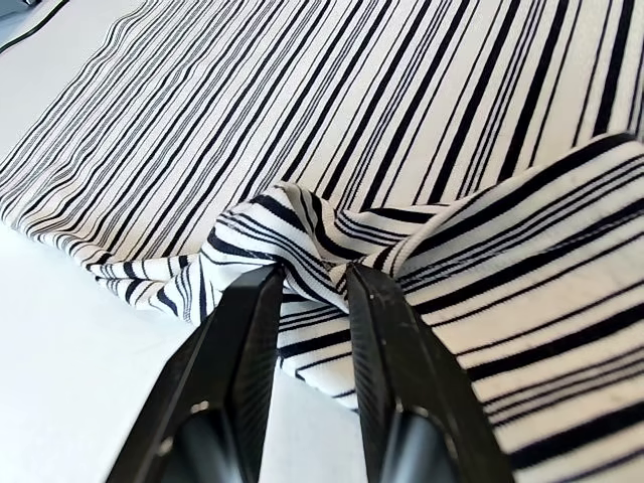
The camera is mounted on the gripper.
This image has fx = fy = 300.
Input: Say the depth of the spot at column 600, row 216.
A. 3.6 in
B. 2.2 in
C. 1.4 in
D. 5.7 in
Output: A. 3.6 in
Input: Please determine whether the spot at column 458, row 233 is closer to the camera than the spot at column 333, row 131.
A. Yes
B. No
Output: A. Yes
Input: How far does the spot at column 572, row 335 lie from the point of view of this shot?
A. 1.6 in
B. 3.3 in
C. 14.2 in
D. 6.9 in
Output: B. 3.3 in
